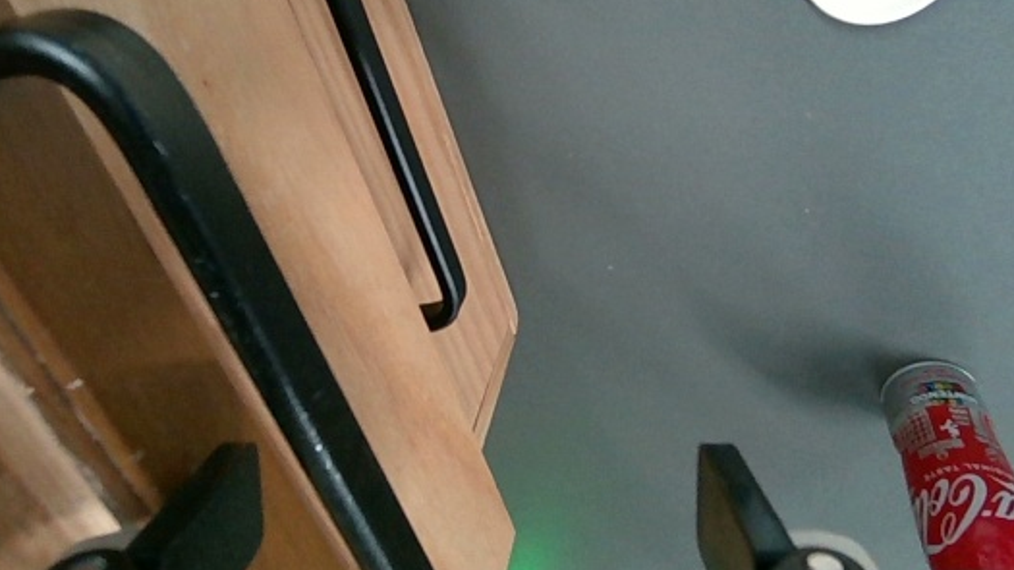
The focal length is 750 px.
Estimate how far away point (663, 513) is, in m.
0.539
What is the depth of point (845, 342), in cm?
43.6
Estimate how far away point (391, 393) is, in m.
0.226
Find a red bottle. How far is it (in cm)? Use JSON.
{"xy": [978, 526], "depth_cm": 34.3}
